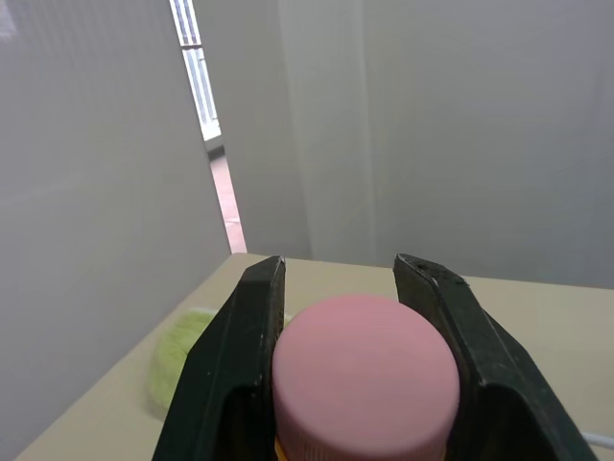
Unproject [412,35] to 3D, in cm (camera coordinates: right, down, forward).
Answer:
(20.3, -37.9, 72.6)

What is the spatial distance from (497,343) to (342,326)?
26 mm

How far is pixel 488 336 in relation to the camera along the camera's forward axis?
6.5 centimetres

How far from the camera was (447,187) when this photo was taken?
2.643 feet

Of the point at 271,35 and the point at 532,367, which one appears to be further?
the point at 271,35

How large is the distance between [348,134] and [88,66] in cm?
50.0

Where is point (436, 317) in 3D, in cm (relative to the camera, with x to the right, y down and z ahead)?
(2.5, 1.7, 7.3)

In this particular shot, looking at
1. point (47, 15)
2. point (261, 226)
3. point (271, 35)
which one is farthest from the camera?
point (261, 226)

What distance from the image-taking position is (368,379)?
61 mm

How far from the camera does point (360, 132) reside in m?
0.856

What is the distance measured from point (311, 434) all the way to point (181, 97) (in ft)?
2.419

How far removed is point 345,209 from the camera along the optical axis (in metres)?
0.888

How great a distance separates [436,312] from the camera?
0.074 meters

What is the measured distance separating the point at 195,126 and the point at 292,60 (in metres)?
0.226

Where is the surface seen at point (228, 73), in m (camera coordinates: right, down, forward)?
(-0.153, -0.305, 0.730)

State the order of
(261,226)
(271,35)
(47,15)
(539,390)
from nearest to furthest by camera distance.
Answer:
(539,390), (47,15), (271,35), (261,226)

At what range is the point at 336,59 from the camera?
754 mm

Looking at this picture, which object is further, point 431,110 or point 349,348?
point 431,110

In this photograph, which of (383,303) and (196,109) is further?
(196,109)

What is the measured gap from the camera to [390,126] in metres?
0.795

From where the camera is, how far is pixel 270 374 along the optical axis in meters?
0.064

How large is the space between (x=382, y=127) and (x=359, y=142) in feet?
0.246
